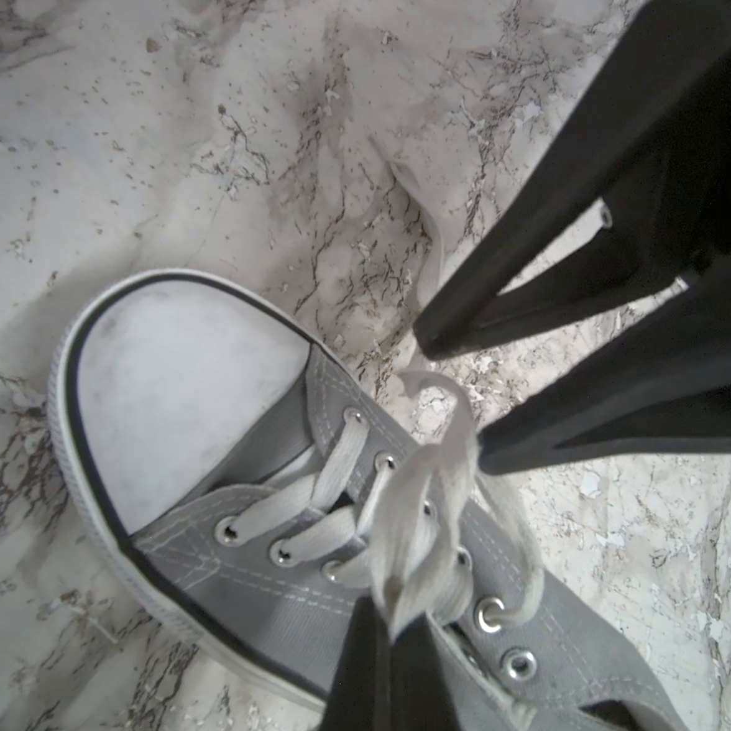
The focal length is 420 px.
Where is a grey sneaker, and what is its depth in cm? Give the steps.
Pixel: (230, 454)
Edges: (49, 392), (652, 673)
Span in pixels = sqrt((652 - 49)^2 + (673 - 392)^2) = 665 px
Real span: about 19.1 cm
Distance = focal length * real span / span in pixels = 420 * 19.1 / 665 = 12.1 cm
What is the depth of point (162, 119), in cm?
17.4
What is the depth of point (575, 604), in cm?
13.2
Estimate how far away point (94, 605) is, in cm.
12.7
